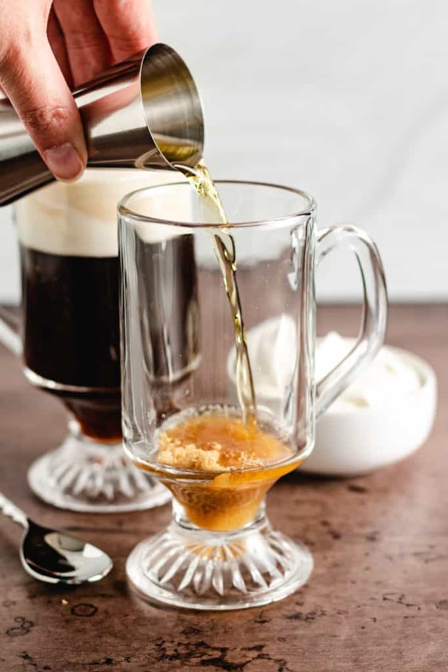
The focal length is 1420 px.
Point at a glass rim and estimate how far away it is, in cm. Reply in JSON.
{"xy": [215, 225], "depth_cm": 50.9}
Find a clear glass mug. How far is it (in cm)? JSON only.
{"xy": [202, 376], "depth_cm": 56.8}
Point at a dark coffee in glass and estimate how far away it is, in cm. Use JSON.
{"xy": [80, 338], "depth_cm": 60.6}
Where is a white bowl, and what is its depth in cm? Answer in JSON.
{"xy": [368, 426], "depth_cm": 62.3}
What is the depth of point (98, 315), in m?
0.602
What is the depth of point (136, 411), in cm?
54.9
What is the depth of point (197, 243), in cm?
53.4
